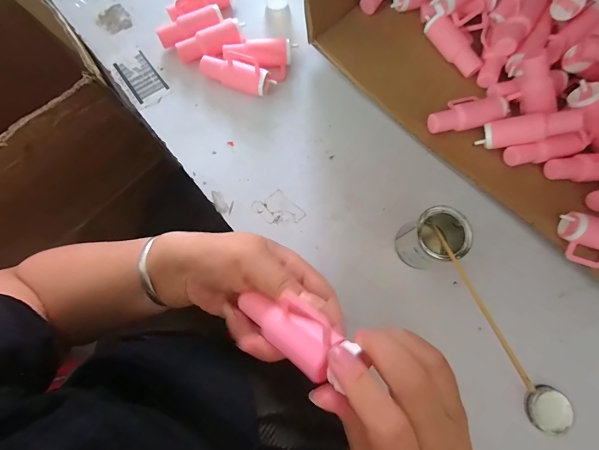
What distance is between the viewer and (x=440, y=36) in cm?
37.0

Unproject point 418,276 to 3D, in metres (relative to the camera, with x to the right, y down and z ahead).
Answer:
(0.130, 0.057, 0.333)

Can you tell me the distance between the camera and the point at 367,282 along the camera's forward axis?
33.2cm

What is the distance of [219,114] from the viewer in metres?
0.369

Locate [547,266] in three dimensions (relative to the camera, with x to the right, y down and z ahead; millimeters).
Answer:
(268, 45, 331)

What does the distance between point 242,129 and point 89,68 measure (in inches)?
7.35

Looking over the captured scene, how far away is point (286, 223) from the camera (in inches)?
13.45

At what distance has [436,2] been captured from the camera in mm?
352

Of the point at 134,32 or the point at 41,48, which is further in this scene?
the point at 41,48

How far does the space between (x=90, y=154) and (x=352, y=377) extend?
464 mm

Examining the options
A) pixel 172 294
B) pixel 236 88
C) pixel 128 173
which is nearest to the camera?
pixel 172 294

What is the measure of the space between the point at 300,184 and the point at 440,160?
16.5 centimetres

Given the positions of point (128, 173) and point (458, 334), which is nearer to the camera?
point (458, 334)

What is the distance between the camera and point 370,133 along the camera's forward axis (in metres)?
0.366

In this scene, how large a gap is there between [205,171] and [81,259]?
0.151 meters

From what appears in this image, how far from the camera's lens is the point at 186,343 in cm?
37.5

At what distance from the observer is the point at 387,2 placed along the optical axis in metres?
0.389

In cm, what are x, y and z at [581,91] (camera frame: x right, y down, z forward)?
(29.5, -14.0, 32.0)

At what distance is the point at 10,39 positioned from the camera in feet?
2.500

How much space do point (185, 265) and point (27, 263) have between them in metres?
0.187

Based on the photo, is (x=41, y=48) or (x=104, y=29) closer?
(x=104, y=29)

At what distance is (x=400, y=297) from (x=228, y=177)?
235 millimetres

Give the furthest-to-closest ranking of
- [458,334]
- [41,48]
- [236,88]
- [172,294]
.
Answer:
1. [41,48]
2. [236,88]
3. [458,334]
4. [172,294]
